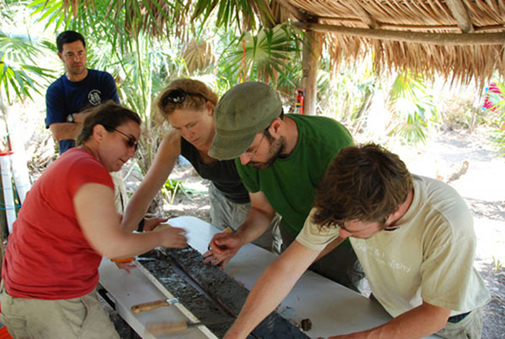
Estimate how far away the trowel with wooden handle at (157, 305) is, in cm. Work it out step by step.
Endpoints: (130, 310), (178, 300)
Real size: about 21.9 cm
Size in the image = sqrt((178 - 130)^2 + (310 - 300)^2) = 49 px
Focal length: about 370 px
Depth = focal length * real size / size in the image = 370 * 21.9 / 49 = 165.4 cm
